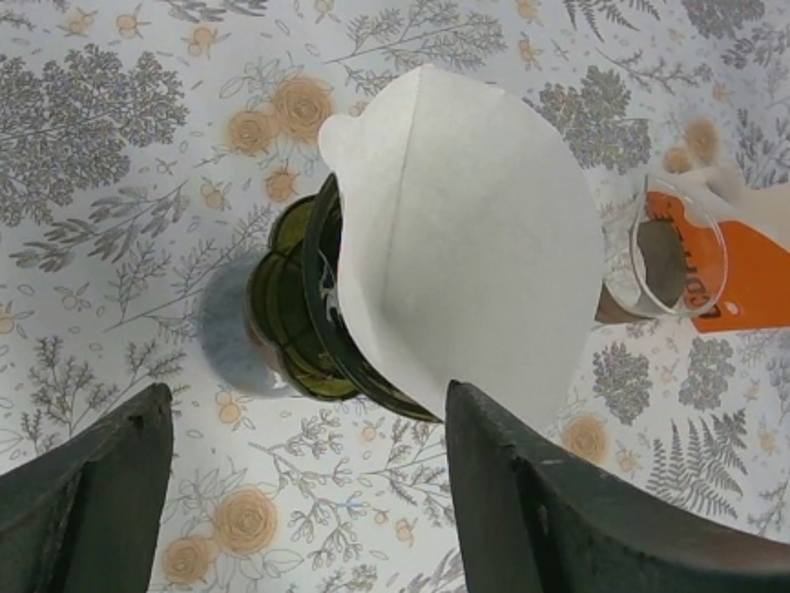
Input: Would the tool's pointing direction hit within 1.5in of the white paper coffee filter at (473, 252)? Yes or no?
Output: no
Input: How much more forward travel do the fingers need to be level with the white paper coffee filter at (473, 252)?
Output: The white paper coffee filter at (473, 252): 80mm.
